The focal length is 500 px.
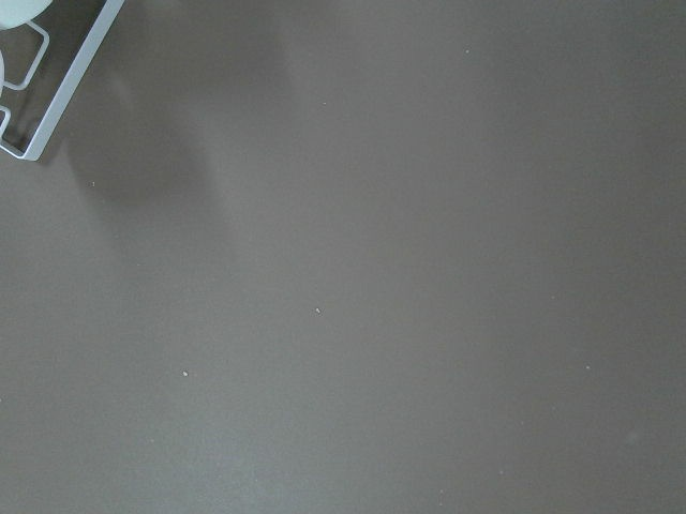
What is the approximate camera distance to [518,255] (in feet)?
1.096

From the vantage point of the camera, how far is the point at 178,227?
356 millimetres

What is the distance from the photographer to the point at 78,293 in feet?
1.205

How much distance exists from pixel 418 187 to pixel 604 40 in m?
0.149

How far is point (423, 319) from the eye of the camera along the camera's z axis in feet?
1.129

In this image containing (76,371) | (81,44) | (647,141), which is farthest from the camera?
(76,371)

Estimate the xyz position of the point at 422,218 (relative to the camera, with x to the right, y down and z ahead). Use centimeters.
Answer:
(5.4, -2.8, 33.8)

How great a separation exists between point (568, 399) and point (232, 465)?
0.243m

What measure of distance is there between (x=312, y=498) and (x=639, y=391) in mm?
239

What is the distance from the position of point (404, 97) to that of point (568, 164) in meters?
0.116

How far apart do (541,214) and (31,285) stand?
1.211 feet

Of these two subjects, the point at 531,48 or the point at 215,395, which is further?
the point at 215,395

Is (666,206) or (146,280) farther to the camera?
(146,280)

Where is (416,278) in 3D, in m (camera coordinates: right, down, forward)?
(0.050, 0.013, 0.342)

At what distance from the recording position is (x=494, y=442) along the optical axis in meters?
0.346

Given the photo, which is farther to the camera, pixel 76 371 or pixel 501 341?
pixel 76 371

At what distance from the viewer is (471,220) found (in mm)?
335

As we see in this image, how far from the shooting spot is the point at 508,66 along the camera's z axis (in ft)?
1.065

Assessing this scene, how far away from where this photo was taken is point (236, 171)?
348 millimetres

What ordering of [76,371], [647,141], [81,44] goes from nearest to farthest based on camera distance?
1. [647,141]
2. [81,44]
3. [76,371]

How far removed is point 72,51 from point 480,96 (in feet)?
0.932

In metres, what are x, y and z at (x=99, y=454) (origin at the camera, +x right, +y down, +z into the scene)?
(-0.185, 0.147, 0.376)

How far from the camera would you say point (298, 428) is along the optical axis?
0.359 metres
